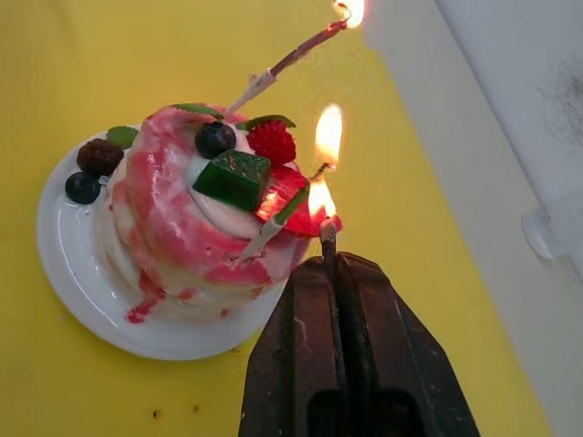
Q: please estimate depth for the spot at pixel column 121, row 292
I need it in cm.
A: 16.4 centimetres
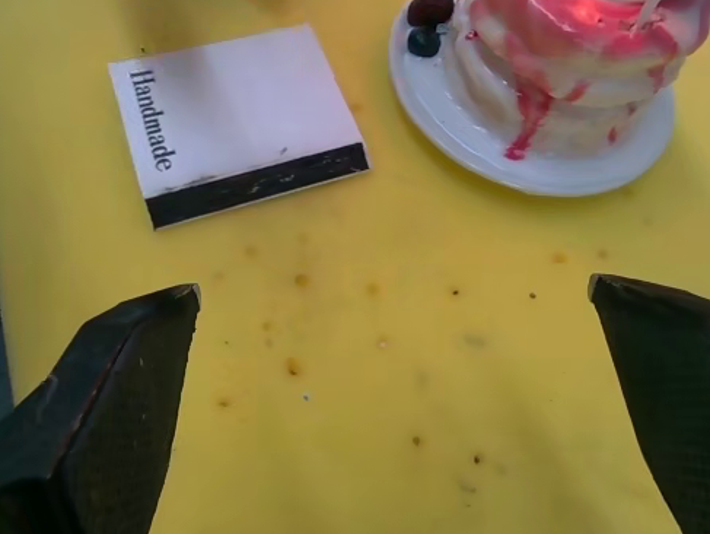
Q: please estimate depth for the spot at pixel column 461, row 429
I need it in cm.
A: 18.8 centimetres
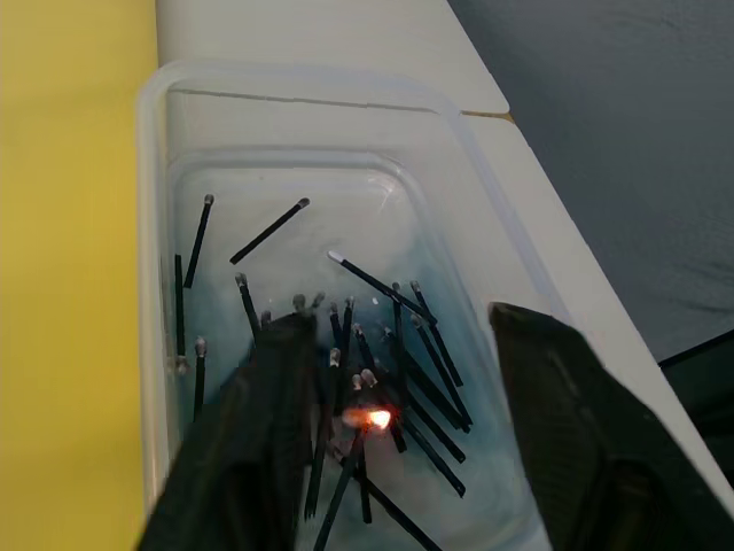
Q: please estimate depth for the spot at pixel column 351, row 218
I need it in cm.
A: 23.3 centimetres
